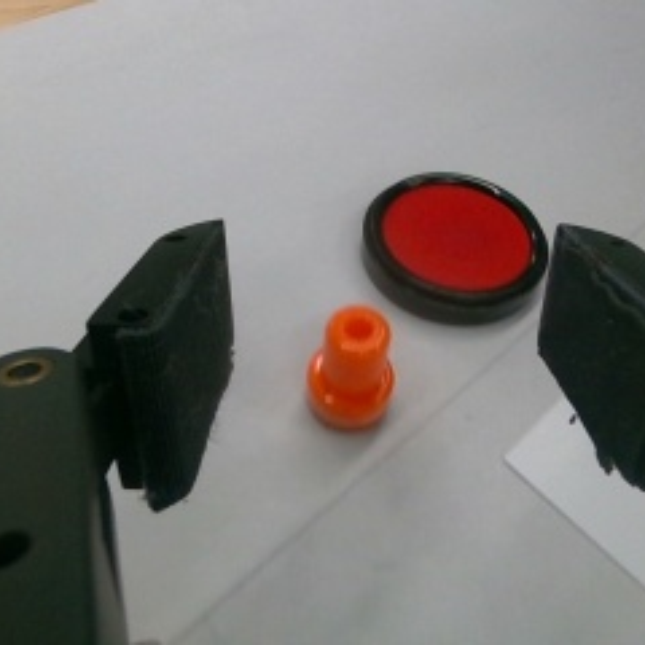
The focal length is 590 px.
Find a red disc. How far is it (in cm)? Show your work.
Pixel: (458, 237)
Endpoints: (382, 229), (531, 245)
Size in the image = √((531 - 382)² + (245 - 229)²) = 150 px
Real size ≈ 5.5 cm
Depth = focal length × real size / size in the image = 590 × 5.5 / 150 = 21.6 cm
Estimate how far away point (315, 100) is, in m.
0.279
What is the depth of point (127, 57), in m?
0.288
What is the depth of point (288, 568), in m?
0.150
